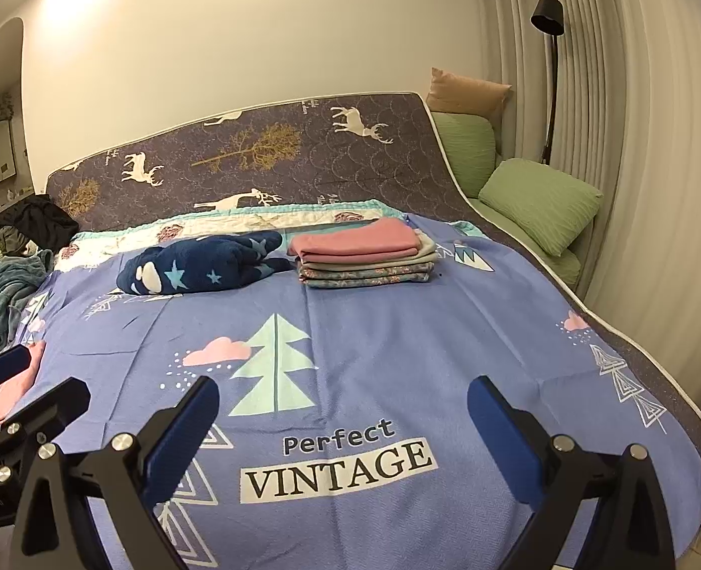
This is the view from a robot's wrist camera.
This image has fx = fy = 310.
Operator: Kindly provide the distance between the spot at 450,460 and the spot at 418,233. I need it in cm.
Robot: about 38.5 cm
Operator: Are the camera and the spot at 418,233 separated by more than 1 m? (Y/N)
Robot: N
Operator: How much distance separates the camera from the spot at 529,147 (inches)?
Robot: about 45.9 in
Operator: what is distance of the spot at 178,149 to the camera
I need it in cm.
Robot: about 108.7 cm
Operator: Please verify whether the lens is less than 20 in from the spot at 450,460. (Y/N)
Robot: Y
